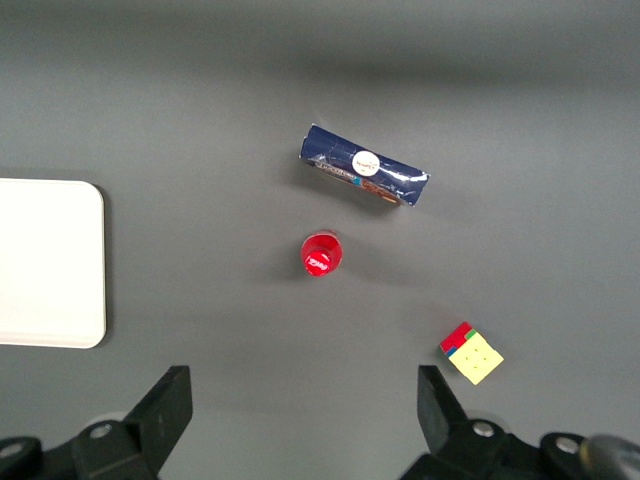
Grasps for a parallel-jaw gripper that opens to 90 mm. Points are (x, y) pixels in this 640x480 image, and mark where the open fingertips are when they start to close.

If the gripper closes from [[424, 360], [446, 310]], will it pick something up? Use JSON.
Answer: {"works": false, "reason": "misses"}

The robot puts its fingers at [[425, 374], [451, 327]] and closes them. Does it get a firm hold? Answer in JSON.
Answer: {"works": false, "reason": "slips"}

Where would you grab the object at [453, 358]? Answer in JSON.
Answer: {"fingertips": [[450, 367], [490, 338]]}

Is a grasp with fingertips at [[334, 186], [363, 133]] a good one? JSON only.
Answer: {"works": true}

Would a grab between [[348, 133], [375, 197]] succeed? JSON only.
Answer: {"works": true}

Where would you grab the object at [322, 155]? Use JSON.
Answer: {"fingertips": [[353, 186], [371, 145]]}

